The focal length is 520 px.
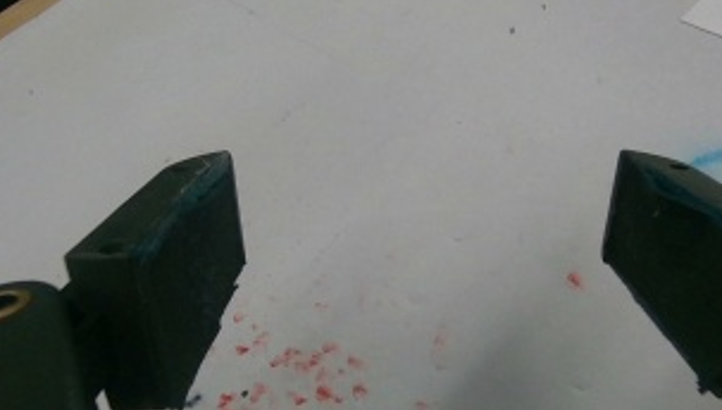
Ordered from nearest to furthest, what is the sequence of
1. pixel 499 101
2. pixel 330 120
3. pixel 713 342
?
pixel 713 342 < pixel 499 101 < pixel 330 120

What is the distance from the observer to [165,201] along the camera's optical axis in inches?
3.46

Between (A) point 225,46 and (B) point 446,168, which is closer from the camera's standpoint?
(B) point 446,168

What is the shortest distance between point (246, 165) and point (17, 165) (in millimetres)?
129

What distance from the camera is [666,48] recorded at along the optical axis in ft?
0.584

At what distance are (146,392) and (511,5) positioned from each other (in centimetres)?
20.1

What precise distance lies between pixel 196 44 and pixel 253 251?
140mm

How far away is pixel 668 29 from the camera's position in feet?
0.599

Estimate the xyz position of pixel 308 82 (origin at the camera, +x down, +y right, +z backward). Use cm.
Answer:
(-5.3, -2.2, -22.8)

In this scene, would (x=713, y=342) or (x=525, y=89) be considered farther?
(x=525, y=89)

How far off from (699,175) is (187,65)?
0.778 feet

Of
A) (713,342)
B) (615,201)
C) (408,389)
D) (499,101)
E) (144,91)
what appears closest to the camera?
(713,342)

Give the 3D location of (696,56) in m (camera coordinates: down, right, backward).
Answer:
(-0.052, 0.117, -0.172)

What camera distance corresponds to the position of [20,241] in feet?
0.744

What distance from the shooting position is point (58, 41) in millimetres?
321

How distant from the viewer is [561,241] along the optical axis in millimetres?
150

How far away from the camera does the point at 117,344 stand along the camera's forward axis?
0.254 feet

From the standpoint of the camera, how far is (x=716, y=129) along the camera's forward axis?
0.154 metres

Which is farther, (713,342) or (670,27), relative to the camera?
(670,27)

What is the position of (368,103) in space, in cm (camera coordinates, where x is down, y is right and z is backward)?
(-4.0, 0.3, -20.9)

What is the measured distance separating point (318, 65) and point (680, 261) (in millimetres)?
180

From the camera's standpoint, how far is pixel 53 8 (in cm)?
35.1

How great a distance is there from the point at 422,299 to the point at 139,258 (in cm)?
9.7
